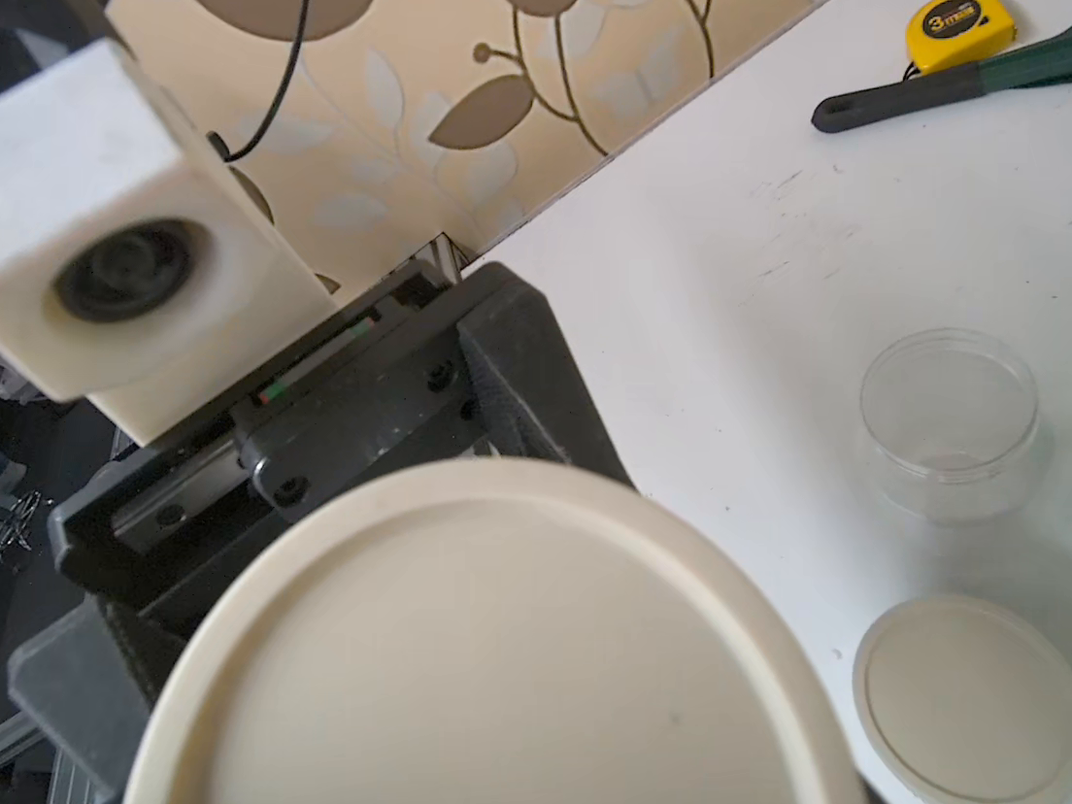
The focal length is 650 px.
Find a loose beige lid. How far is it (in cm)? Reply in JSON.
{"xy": [970, 708], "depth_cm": 26.3}
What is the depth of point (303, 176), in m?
0.668
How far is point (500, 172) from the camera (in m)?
0.709
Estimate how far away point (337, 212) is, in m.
0.706
